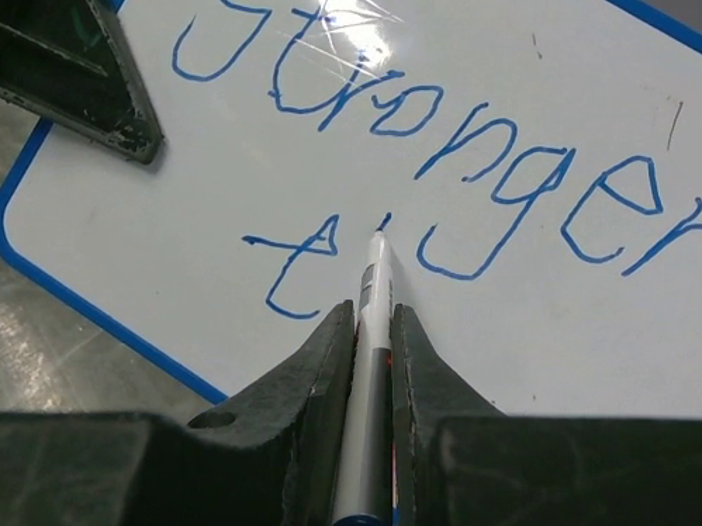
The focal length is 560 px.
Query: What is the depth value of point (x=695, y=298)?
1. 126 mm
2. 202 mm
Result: 2.
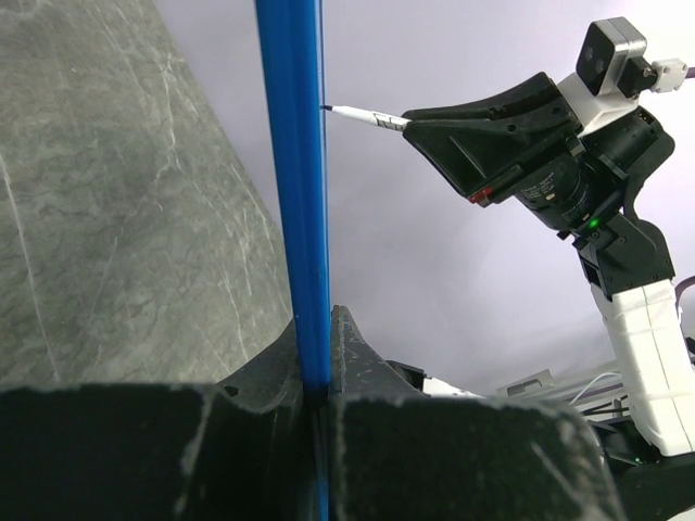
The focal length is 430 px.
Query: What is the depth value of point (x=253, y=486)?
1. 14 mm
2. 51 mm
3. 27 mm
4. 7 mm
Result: 2.
